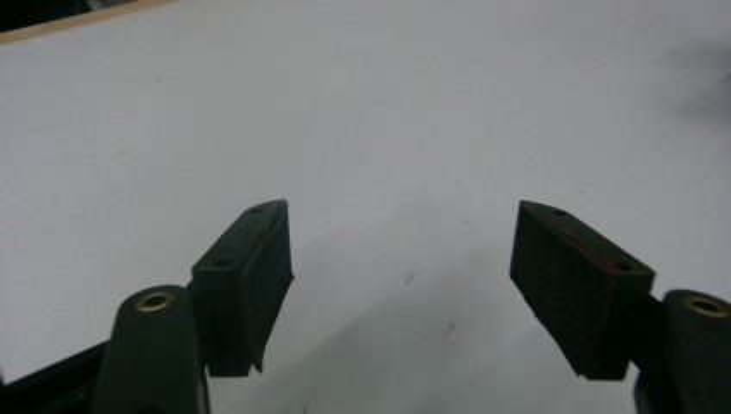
camera range gap point (x=28, y=325) over point (x=638, y=301) (inches) = 2.3
sensor-to-point (x=459, y=306) distance (inches) = 5.0
point (x=162, y=185) to point (x=28, y=325) dist (inches) = 2.7
camera range to point (x=261, y=376) (inches) = 4.4
point (x=162, y=185) camera range (inches) = 6.6
measured depth of point (x=393, y=187) (inches) = 6.5
